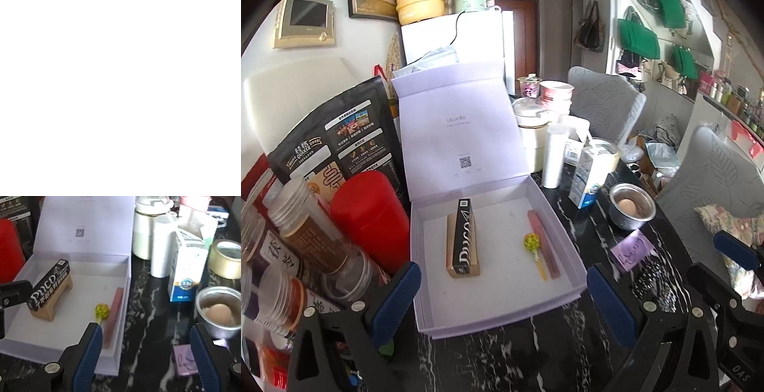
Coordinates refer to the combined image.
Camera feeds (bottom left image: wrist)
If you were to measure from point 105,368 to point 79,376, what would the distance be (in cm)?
21.2

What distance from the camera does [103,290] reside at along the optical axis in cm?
42.1

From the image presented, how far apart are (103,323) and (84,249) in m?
0.161

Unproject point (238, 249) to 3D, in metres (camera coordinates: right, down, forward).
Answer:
(0.293, -0.106, 0.444)

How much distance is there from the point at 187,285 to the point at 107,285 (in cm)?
16.5

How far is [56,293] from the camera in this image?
0.370 metres

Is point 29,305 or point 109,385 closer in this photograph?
point 109,385

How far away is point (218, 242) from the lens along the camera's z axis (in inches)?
17.96

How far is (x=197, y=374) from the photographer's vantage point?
0.924ft

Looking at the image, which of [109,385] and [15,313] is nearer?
[109,385]

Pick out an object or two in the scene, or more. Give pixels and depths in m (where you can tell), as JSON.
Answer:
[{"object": "box", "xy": [114, 345]}, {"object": "purple note", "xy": [186, 361], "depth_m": 0.286}, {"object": "tape roll", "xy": [230, 258], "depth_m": 0.406}, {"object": "egg", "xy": [223, 312], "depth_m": 0.319}, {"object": "milk carton", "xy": [186, 272], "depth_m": 0.341}]

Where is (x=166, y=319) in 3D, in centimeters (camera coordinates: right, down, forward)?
(8.2, 4.7, 36.5)

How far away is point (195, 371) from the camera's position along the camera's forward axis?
27.2 cm

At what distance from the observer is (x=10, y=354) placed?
317 millimetres

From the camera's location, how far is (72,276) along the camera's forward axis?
45.6 centimetres

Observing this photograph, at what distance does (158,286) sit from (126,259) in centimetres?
8.7

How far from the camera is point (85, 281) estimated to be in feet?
1.450

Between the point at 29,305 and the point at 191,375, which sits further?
the point at 29,305
